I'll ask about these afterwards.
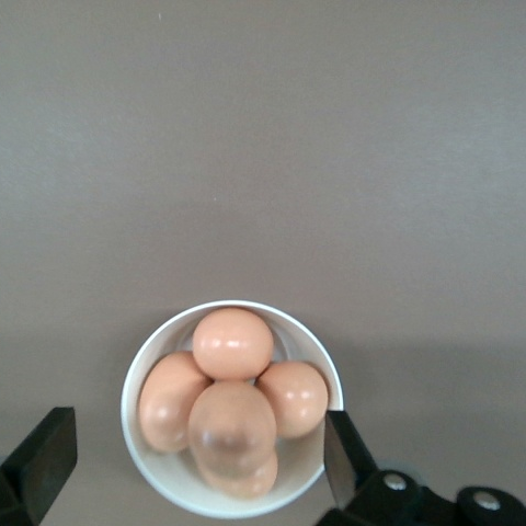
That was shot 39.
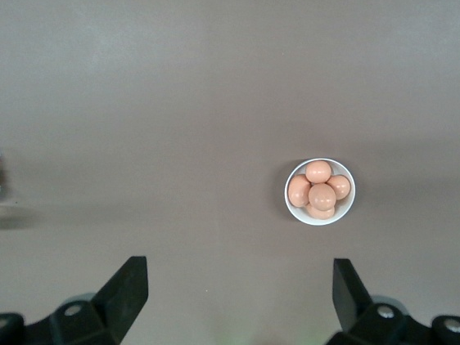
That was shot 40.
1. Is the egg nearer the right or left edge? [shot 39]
Left
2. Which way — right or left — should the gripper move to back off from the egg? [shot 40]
Left
